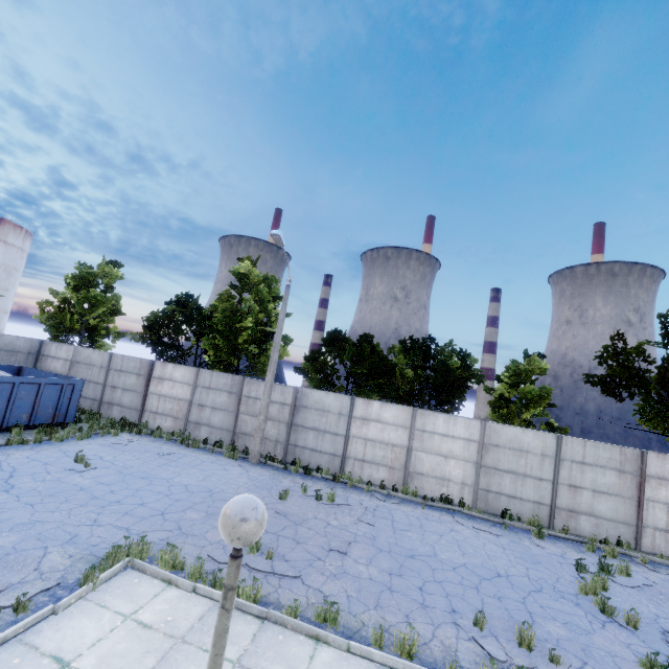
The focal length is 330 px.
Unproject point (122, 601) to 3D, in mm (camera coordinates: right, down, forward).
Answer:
(-3668, 4628, 5797)

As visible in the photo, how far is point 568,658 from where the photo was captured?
20.7 ft

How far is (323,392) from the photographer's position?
53.9 feet

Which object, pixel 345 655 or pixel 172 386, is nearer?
pixel 345 655

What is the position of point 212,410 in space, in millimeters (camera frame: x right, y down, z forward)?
(-6422, 3997, 17641)

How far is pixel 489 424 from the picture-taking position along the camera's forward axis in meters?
14.4

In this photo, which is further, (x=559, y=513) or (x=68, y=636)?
(x=559, y=513)

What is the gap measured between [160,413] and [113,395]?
335cm

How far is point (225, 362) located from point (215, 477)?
9.01 metres

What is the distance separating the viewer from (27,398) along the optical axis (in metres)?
14.2

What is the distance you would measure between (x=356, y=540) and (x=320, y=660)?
438 cm

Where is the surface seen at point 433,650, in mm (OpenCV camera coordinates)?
(1743, 5580, 5902)

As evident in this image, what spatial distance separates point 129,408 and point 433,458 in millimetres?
16462

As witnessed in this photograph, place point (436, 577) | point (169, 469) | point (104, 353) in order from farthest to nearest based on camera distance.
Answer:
point (104, 353)
point (169, 469)
point (436, 577)

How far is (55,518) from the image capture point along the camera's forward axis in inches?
315

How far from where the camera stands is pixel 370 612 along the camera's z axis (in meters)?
6.63

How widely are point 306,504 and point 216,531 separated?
11.5 ft

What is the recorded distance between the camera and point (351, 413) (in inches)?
626

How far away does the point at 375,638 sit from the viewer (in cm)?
581

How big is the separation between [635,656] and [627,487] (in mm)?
8282

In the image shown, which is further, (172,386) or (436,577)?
(172,386)

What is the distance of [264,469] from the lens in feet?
48.2

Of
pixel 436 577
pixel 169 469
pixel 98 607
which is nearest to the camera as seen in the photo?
pixel 98 607
